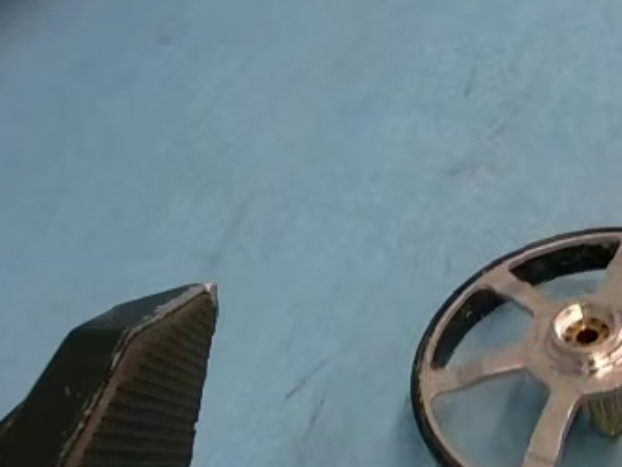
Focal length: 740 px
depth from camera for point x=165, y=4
36.0 centimeters.

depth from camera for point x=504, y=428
17.4 centimeters.

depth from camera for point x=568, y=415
14.5 centimeters.

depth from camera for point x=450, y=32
29.4 centimeters.

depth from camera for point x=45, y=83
34.1 centimeters.

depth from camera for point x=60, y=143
31.2 centimeters.

